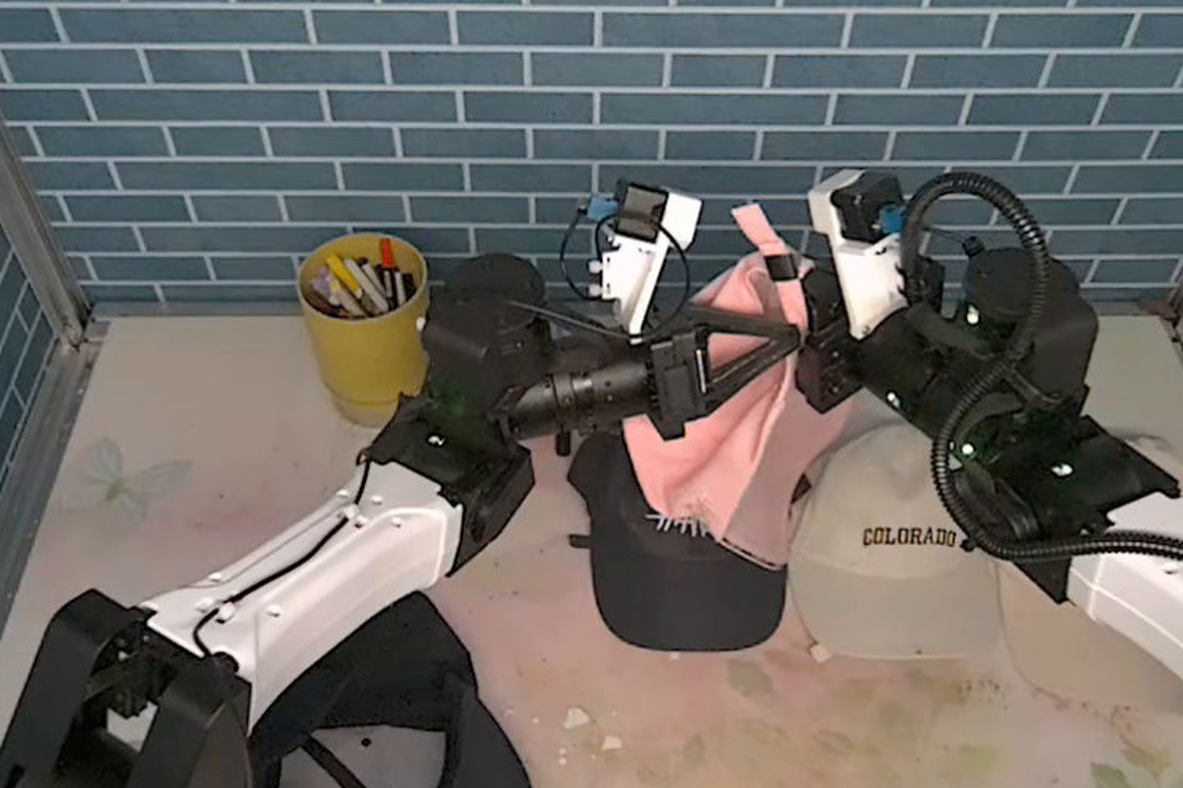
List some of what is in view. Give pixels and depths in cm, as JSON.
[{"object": "black baseball cap", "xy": [382, 755], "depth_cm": 91.6}, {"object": "yellow pen holder cup", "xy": [360, 331], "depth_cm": 104.8}]
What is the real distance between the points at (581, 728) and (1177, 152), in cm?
78.0
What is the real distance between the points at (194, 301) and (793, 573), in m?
0.700
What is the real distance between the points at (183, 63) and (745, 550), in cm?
65.6
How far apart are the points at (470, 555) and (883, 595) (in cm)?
46.9
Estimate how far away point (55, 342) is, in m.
1.267
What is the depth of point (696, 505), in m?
0.809
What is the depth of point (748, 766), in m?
0.919
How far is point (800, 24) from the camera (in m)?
1.012
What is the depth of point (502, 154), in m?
1.117
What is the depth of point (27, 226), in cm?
115.6
